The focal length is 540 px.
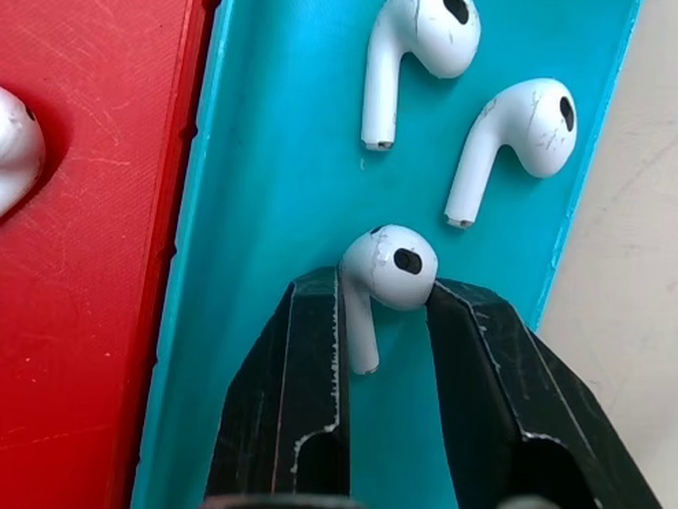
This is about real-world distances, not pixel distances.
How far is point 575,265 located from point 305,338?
69 millimetres

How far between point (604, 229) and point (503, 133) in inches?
1.34

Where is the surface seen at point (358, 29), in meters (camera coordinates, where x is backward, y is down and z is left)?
(-0.096, -0.040, -0.004)

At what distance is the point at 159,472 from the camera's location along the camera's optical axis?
0.092 meters

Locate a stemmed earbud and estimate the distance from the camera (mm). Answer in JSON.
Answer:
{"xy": [380, 281], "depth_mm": 89}

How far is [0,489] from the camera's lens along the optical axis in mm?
103

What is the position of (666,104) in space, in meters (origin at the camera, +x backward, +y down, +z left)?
(-0.110, -0.031, -0.068)

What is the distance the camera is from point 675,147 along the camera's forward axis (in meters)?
0.113

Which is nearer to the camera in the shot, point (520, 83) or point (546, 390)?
point (546, 390)

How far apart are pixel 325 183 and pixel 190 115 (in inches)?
1.09

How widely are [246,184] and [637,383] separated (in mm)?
99

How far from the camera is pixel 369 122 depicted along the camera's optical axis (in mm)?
97

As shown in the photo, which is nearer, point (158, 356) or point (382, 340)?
point (158, 356)

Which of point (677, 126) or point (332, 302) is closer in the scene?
point (332, 302)

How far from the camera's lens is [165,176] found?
3.41 inches

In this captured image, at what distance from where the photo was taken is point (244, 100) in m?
0.093

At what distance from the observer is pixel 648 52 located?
0.107 meters

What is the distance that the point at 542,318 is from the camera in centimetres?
11.6
